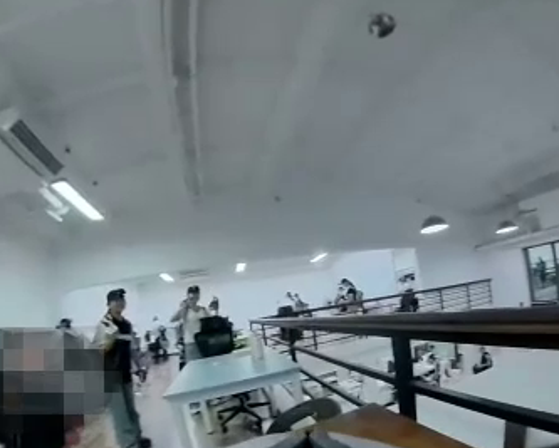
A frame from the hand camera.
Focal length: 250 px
From the camera's viewpoint, the closer of the spot at (130,249) and the spot at (314,78) is the spot at (314,78).
The z-distance from the camera to the spot at (261,161) is 431 centimeters.
The distance from the camera to the spot at (386,104) is 333 centimeters.
Looking at the spot at (344,88) and the spot at (109,237), the camera sits closer to the spot at (344,88).
